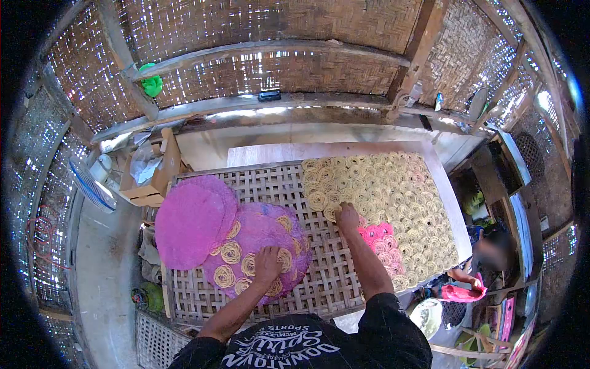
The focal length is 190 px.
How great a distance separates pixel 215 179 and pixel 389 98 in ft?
3.206

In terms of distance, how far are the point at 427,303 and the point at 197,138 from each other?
1.870 meters

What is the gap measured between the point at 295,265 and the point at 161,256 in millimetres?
527

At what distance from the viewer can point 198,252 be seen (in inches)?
22.98

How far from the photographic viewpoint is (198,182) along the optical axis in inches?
28.33

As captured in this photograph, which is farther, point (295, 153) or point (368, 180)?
point (295, 153)

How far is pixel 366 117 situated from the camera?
94.8 cm

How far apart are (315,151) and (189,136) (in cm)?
64.0

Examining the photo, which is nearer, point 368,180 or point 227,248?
point 227,248

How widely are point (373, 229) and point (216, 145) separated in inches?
33.91

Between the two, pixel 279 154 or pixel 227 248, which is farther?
pixel 279 154

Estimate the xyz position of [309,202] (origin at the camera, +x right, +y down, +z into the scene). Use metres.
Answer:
(0.053, 0.078, 0.724)

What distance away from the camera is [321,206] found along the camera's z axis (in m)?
0.718

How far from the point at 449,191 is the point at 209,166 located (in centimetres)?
142.6

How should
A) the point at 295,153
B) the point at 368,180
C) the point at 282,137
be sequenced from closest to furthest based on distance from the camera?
1. the point at 368,180
2. the point at 295,153
3. the point at 282,137

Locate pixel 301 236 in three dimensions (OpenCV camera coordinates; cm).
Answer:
(2.1, 19.4, 65.5)

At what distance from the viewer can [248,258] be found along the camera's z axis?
595mm

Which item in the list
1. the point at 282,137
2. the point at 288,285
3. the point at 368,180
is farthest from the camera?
the point at 282,137

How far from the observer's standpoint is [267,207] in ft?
2.291

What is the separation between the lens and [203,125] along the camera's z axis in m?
0.823

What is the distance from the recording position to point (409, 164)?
81.9 cm

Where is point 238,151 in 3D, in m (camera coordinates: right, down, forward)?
(-0.266, -0.139, 0.841)

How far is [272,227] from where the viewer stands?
0.653 metres
